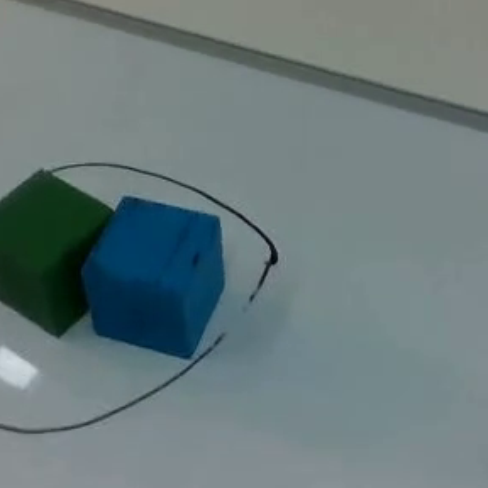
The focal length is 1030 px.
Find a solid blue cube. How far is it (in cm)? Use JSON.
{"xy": [153, 271], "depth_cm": 44.6}
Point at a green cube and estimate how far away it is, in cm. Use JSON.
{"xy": [33, 241], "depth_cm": 46.3}
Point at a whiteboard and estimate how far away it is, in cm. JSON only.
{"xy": [473, 334], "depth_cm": 48.3}
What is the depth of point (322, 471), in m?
0.44
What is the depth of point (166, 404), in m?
0.46
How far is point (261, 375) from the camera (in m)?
0.47
